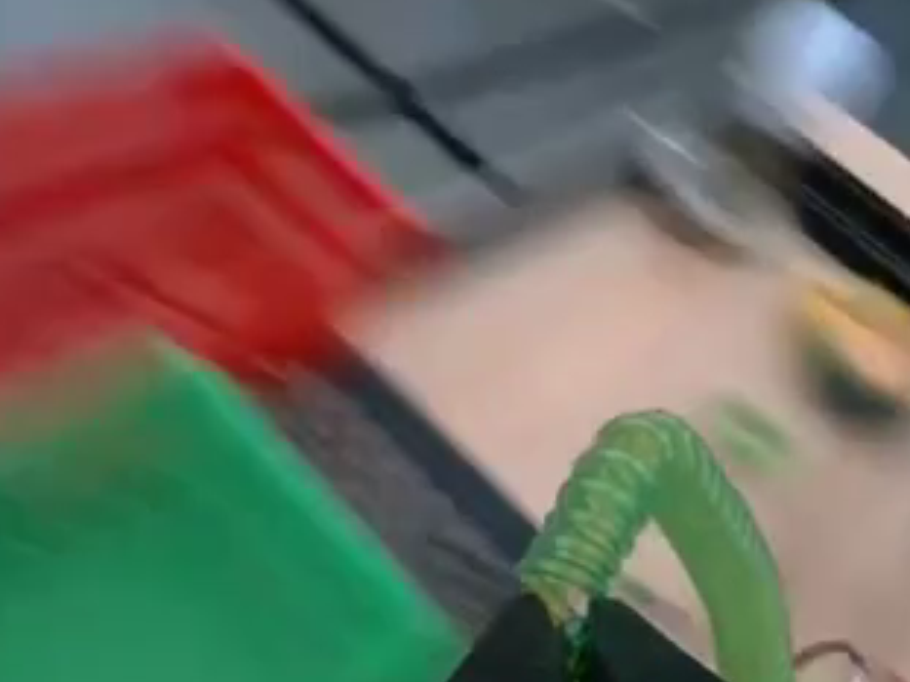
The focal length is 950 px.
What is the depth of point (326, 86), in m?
2.035
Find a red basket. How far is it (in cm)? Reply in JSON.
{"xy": [95, 197], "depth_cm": 32.3}
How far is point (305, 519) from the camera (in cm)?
23.2
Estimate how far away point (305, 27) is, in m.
2.136
